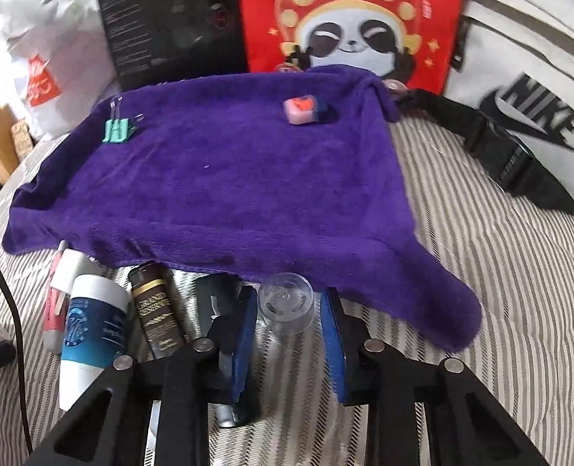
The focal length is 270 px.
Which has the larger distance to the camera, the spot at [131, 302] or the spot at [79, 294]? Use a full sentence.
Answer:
In terms of distance to the camera, between the spot at [131, 302] and the spot at [79, 294] the larger belongs to the spot at [131, 302].
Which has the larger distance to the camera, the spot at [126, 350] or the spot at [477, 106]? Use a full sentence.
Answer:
In terms of distance to the camera, between the spot at [126, 350] and the spot at [477, 106] the larger belongs to the spot at [477, 106].
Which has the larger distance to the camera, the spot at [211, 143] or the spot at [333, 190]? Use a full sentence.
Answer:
In terms of distance to the camera, between the spot at [211, 143] and the spot at [333, 190] the larger belongs to the spot at [211, 143].
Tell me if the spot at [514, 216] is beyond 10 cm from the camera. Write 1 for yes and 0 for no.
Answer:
1
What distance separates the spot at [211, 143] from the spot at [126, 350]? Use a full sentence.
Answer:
The direct distance between the spot at [211, 143] and the spot at [126, 350] works out to 17.9 cm.
